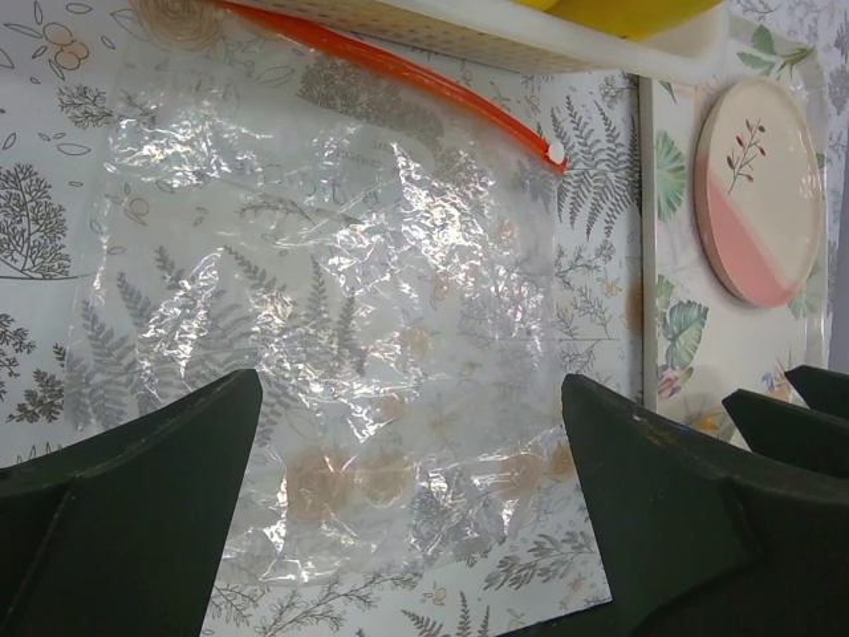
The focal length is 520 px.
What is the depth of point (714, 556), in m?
0.07
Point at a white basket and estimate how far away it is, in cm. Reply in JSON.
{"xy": [502, 33], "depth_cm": 19.8}
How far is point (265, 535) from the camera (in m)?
0.26
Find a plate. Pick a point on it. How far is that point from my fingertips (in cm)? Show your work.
Where the fingertips would meet: at (409, 386), depth ≈ 14.9 cm
Plate: at (756, 175), depth ≈ 47.2 cm
Ahead = object depth - fingertip depth = 47.2 - 14.9 = 32.3 cm
Right of the fingertips ≈ 31.6 cm
Down from the fingertips ≈ -15.3 cm
Straight-line distance = √(ahead² + right² + down²) = √(32.3² + 31.6² + (-15.3)²) = 47.7 cm
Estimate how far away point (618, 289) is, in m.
0.40
